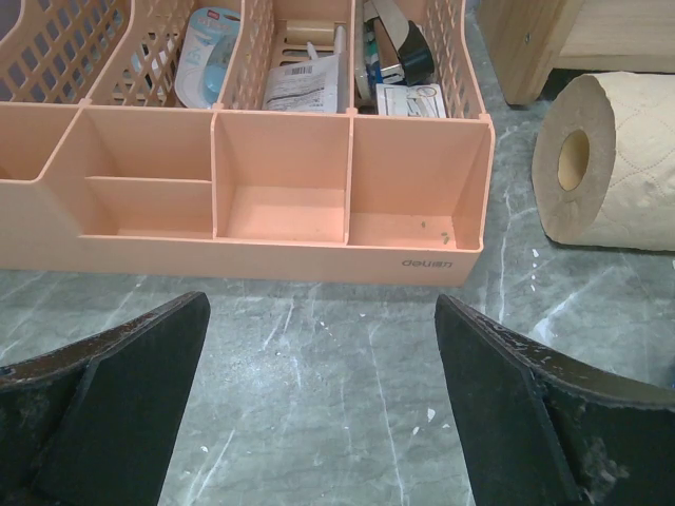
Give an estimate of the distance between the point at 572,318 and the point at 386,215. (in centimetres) Approximately 14.3 centimetres.
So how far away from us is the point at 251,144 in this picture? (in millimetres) Roughly 257 millimetres from the viewpoint.
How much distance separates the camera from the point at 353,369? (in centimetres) The camera is 24.5 centimetres from the point at 353,369.
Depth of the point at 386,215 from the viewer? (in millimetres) It's 309 millimetres away.
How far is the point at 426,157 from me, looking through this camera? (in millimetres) The depth is 262 millimetres.
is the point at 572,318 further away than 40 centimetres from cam No.
